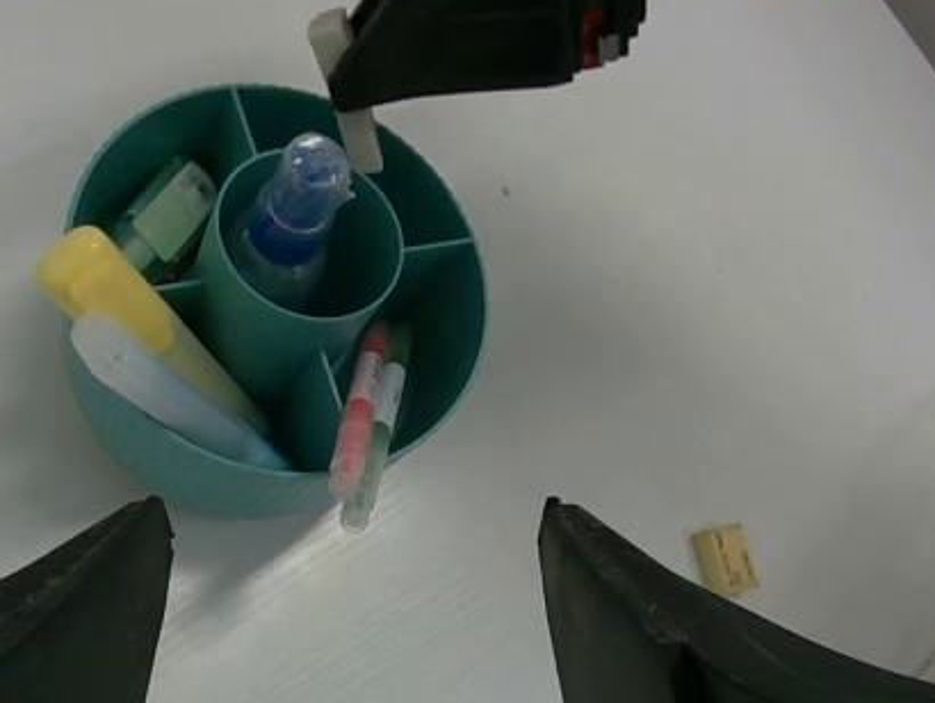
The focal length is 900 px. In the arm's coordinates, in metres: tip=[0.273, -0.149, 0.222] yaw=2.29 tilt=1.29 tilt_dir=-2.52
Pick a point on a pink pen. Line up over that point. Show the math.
Pink pen: pixel (350, 457)
Going straight down, the gripper lands at: (186, 677)
Error right in the picture ≈ 0.028 m
Error up in the picture ≈ 0.049 m
Picture right, in the arm's axes = (cos(yaw), sin(yaw)) = (cos(2.29), sin(2.29)) = (-0.659, 0.752)
Picture up, in the arm's axes = (-sin(yaw), cos(yaw)) = (-0.752, -0.659)
Move = error right * picture right + error up * picture up = 0.028 * (-0.659, 0.752) + 0.049 * (-0.752, -0.659) = (-0.055, -0.011) m
New position = tip + move = (0.273, -0.149) + (-0.055, -0.011) = (0.218, -0.160) m
Distance to move = sqrt((-0.055)^2 + (-0.011)^2) = 0.056 m
Already lined up (within 0.02 m)? 0.056 >= 0.02, so no
